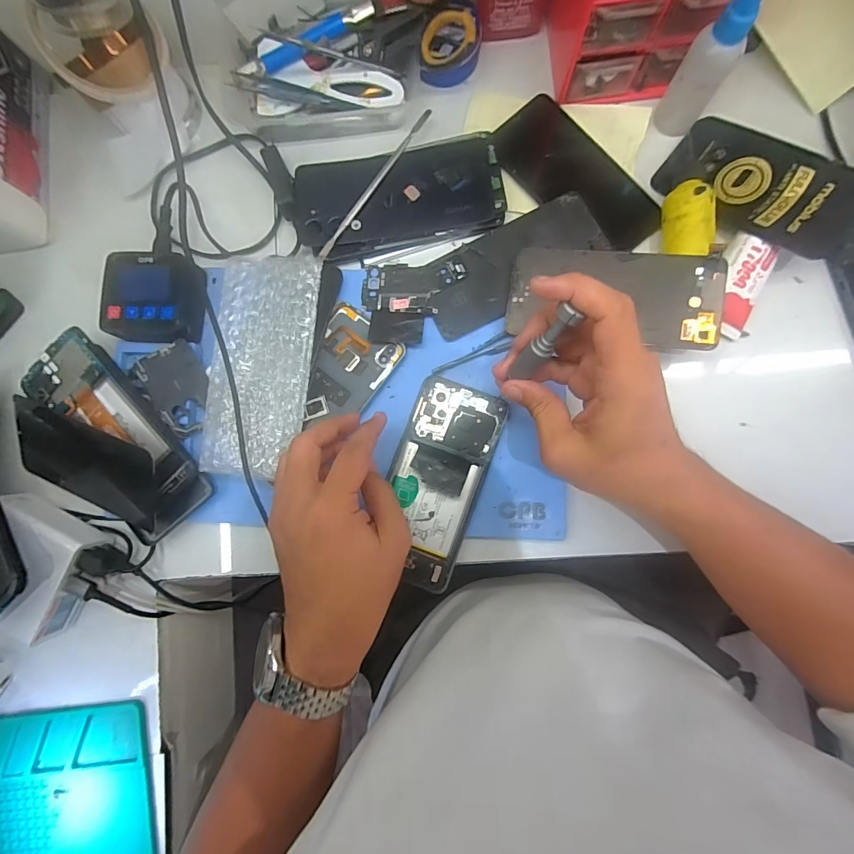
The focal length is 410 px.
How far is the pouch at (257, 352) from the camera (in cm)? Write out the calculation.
Edge pixels: (284, 257), (254, 478)
Real span ≈ 17.6 cm
Span in pixels = √((284 - 254)² + (478 - 257)²) = 223 px
Depth = focal length · real span / span in pixels = 410 · 17.6 / 223 = 32.4 cm
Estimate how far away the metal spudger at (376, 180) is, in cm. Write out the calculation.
Edge pixels: (429, 109), (319, 259)
Real span ≈ 15.8 cm
Span in pixels = √((429 - 319)² + (259 - 109)²) = 186 px
Depth = focal length · real span / span in pixels = 410 · 15.8 / 186 = 34.8 cm
